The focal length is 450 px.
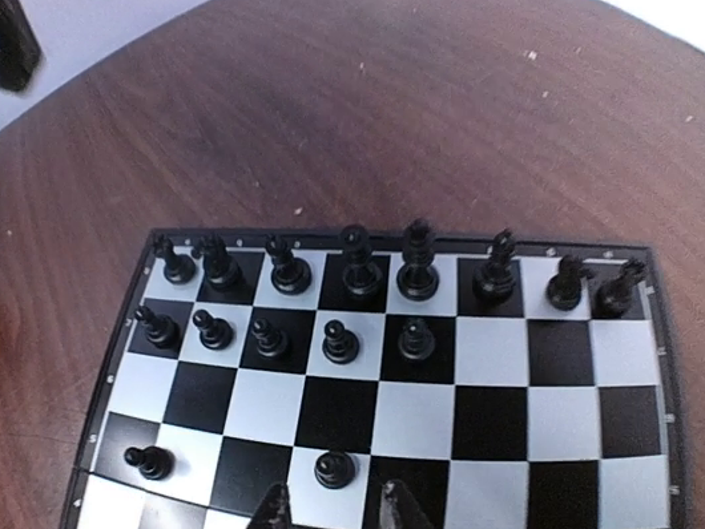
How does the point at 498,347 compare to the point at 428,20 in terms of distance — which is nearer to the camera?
the point at 498,347

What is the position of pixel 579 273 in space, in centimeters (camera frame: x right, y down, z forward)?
(9.5, 0.4, 17.3)

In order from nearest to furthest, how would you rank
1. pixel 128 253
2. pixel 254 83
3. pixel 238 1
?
pixel 128 253
pixel 254 83
pixel 238 1

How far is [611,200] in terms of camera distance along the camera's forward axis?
240 millimetres

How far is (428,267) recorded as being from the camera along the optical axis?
0.20m

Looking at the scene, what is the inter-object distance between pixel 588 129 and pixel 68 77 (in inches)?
21.08

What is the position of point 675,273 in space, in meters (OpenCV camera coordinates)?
(0.181, 0.005, 0.209)

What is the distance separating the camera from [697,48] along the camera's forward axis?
32.7 centimetres

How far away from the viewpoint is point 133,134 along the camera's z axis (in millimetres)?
329

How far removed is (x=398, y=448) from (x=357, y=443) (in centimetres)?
1.7

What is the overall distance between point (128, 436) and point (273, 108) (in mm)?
244

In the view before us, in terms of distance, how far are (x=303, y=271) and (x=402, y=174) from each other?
9.6cm

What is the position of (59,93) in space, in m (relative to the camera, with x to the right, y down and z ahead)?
(-0.323, -0.190, 0.401)

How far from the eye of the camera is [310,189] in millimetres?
269

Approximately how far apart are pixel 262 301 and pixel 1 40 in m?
0.16

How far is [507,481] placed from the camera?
15.5 cm

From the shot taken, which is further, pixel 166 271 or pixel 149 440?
pixel 166 271

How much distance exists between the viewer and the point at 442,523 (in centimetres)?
15.0

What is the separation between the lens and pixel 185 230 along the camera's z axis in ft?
0.80

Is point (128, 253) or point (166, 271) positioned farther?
point (128, 253)

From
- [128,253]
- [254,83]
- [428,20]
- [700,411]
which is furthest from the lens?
[428,20]

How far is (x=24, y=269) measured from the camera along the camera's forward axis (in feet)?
0.88

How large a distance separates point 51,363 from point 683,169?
0.42 metres
